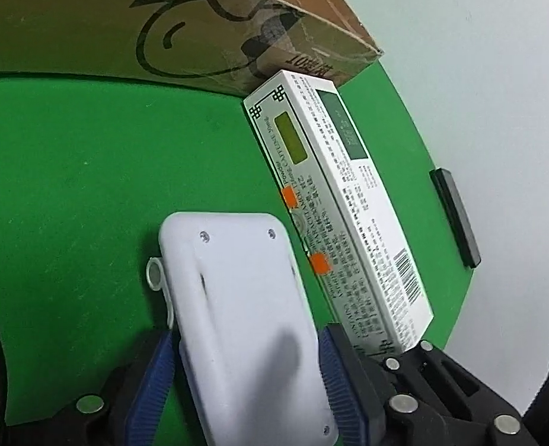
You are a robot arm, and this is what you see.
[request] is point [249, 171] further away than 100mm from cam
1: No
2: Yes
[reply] 2
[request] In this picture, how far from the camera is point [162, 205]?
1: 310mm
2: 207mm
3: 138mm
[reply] 3
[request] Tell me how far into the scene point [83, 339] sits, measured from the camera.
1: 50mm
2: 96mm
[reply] 2
